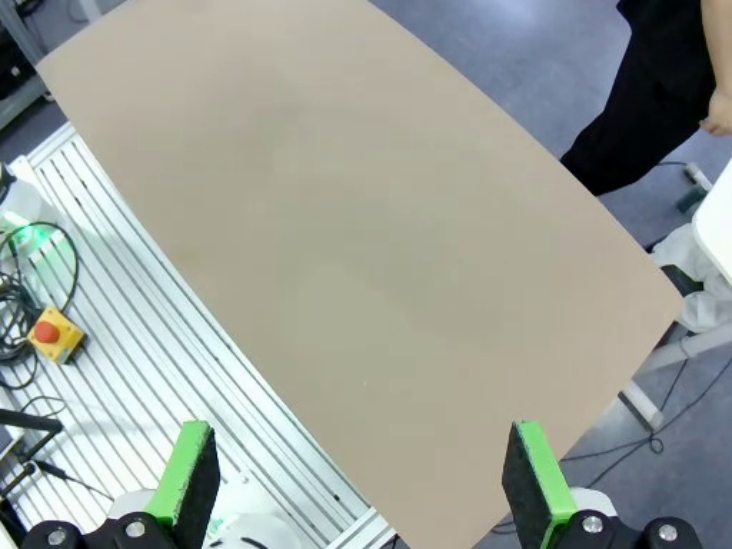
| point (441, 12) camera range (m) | 2.13 |
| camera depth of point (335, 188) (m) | 0.80 |
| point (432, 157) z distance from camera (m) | 0.83 |
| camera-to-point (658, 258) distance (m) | 1.35 |
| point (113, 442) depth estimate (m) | 0.78 |
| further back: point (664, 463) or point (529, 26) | point (529, 26) |
